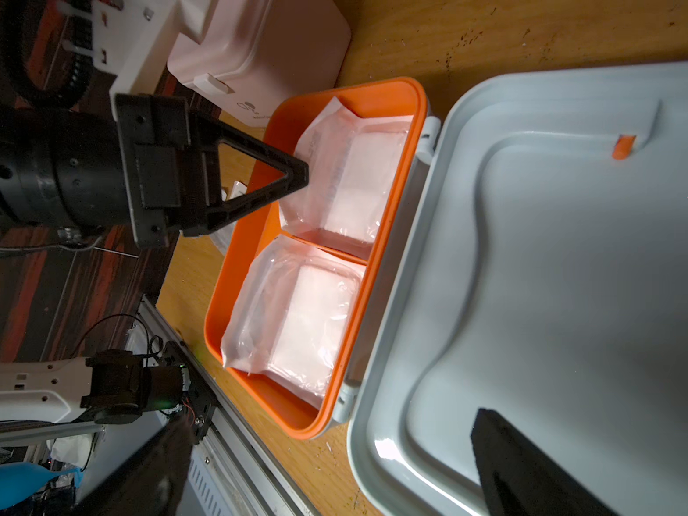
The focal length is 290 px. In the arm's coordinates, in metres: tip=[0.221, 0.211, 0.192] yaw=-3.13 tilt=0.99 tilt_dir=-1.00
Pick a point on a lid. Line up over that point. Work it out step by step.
Lid: at (564, 314)
Going straight down, the gripper lands at: (429, 404)
Gap right in the image ≈ 0.065 m
Gap up in the image ≈ 0.040 m
Image right, in the arm's axes = (cos(yaw), sin(yaw)) = (cos(-3.13), sin(-3.13)) = (-1.000, -0.012)
Image up, in the arm's axes = (-sin(yaw), cos(yaw)) = (0.012, -1.000)
Move = gap right × image right + gap up × image up = 0.065 × (-1.000, -0.012) + 0.040 × (0.012, -1.000) = (-0.065, -0.041) m
Goal = tip + move = (0.221, 0.211) + (-0.065, -0.041) = (0.156, 0.170) m
Length of the move = √((-0.065)² + (-0.041)²) = 0.077 m
Already lined up (within 0.02 m)? 0.077 ≥ 0.02, so no
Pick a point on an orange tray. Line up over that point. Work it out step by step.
Orange tray: at (394, 97)
Going straight down, the gripper lands at: (429, 404)
Gap right in the image ≈ 0.005 m, ignoring height (the point only appears left of the landing spot because of the viewpoint)
Gap up in the image ≈ 0.174 m
Image right, in the arm's axes = (cos(yaw), sin(yaw)) = (cos(-3.13), sin(-3.13)) = (-1.000, -0.012)
Image up, in the arm's axes = (-sin(yaw), cos(yaw)) = (0.012, -1.000)
Move = gap right × image right + gap up × image up = 0.005 × (-1.000, -0.012) + 0.174 × (0.012, -1.000) = (-0.003, -0.174) m
Goal = tip + move = (0.221, 0.211) + (-0.003, -0.174) = (0.218, 0.037) m
Length of the move = √((-0.003)² + (-0.174)²) = 0.174 m
Already lined up (within 0.02 m)? 0.174 ≥ 0.02, so no
